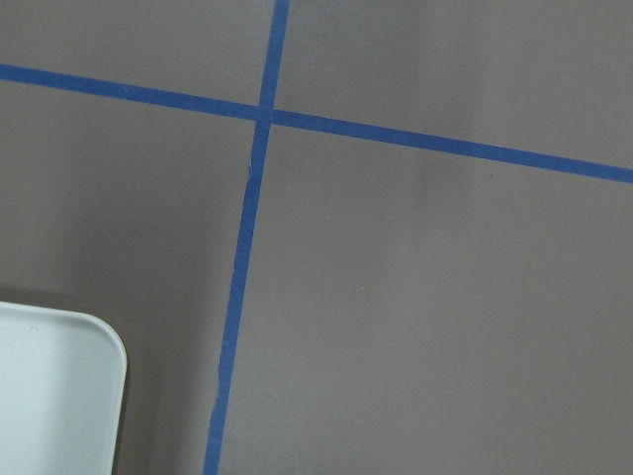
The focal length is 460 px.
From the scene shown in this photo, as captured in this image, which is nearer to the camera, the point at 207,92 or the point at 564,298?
the point at 207,92

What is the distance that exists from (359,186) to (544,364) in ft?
0.616

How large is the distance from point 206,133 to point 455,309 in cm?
21.4

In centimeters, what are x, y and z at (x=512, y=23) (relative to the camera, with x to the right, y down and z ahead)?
(13.9, -15.1, 32.3)

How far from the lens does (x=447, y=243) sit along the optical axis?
32.5 cm

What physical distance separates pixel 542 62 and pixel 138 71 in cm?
28.2

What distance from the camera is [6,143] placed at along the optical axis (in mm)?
302

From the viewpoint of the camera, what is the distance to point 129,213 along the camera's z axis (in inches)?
12.16

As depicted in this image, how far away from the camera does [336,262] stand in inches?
12.59

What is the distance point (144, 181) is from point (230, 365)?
0.457 feet

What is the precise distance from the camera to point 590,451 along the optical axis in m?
0.337

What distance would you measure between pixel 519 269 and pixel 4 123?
1.208ft

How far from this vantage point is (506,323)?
329mm

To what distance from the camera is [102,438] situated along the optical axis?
0.308 meters

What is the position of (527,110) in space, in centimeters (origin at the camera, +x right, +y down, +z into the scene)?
(15.1, -9.0, 32.5)

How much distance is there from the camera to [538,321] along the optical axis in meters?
0.331

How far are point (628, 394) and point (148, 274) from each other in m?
0.359

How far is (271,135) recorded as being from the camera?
1.030 feet

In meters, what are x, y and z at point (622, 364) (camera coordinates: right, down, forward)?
(0.227, 0.096, 0.337)
